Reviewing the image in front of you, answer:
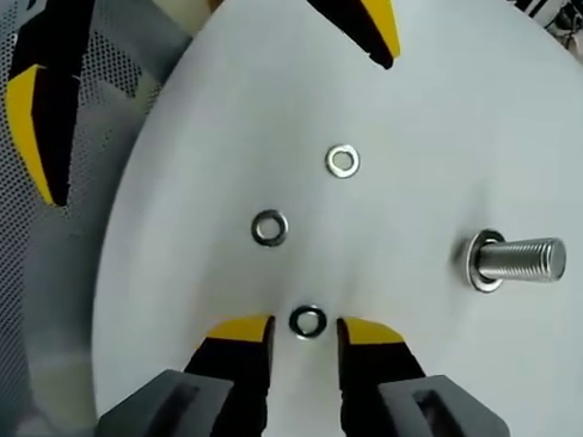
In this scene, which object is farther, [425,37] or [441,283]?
[425,37]

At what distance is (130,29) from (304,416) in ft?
0.934

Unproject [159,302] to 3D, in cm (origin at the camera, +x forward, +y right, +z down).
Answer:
(13.1, -7.9, 5.1)

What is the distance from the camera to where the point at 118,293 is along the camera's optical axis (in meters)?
0.133

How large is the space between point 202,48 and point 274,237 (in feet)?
0.504

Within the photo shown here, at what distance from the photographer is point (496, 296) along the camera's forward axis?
12.2 cm

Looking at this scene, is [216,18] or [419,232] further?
[216,18]

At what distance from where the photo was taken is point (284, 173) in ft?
0.451

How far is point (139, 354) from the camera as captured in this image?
12.7 centimetres

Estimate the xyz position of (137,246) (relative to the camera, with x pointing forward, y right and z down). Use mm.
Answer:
(136, -95, 18)

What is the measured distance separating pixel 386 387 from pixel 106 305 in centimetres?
17.1

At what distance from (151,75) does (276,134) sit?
0.119 meters

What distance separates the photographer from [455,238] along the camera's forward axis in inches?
5.05

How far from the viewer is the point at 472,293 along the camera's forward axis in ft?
0.405

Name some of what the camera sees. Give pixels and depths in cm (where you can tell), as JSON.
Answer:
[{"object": "tabletop", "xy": [430, 84], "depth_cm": 14.2}, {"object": "upright bolt", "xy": [520, 260]}]

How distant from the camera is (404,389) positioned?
52mm

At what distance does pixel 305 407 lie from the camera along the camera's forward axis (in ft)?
0.392

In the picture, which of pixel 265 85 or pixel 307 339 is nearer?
pixel 307 339
